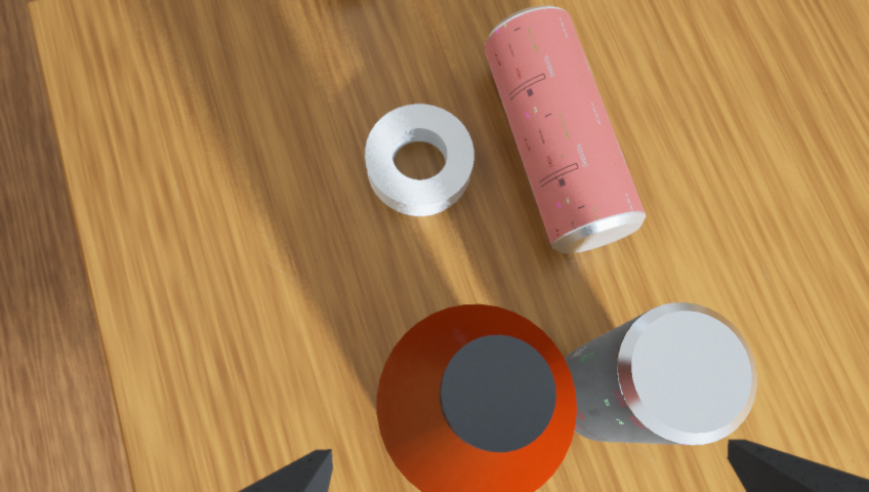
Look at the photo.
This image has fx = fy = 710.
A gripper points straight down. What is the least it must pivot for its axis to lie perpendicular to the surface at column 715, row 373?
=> Roughly 0°.
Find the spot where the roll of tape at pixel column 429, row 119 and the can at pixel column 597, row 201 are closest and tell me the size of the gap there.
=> Roughly 0.024 m.
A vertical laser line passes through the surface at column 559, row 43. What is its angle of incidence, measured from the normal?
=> Roughly 15°.
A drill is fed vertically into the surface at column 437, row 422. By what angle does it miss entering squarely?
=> Roughly 62°.
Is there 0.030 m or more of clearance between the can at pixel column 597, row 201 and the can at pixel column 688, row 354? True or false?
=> True.
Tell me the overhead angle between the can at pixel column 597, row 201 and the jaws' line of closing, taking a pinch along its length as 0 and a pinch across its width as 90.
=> Roughly 75°.
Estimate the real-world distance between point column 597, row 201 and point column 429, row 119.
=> Roughly 0.110 m.
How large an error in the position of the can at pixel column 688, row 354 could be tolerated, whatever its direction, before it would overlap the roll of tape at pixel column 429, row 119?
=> Roughly 0.108 m.
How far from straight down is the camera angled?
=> Roughly 15°.
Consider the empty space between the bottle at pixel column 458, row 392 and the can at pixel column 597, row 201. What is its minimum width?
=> Roughly 0.069 m.
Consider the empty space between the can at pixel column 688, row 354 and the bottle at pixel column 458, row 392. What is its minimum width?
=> Roughly 0.021 m.
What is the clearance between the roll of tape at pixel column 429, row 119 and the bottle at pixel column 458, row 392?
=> Roughly 0.080 m.
